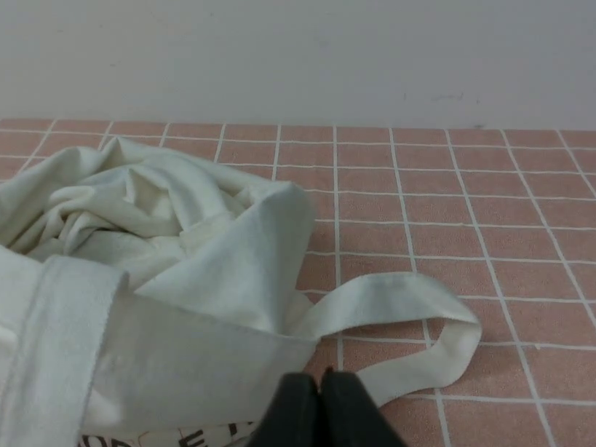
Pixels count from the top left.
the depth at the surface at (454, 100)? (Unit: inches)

roughly 21.7 inches

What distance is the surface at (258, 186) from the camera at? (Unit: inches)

roughly 14.3 inches

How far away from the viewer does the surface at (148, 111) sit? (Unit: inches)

roughly 21.8 inches

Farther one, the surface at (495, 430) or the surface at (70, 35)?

the surface at (70, 35)

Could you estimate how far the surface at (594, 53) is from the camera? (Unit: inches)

roughly 20.7 inches

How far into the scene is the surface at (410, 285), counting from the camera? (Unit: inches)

roughly 12.9 inches

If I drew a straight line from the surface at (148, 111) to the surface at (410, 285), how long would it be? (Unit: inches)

roughly 12.4 inches

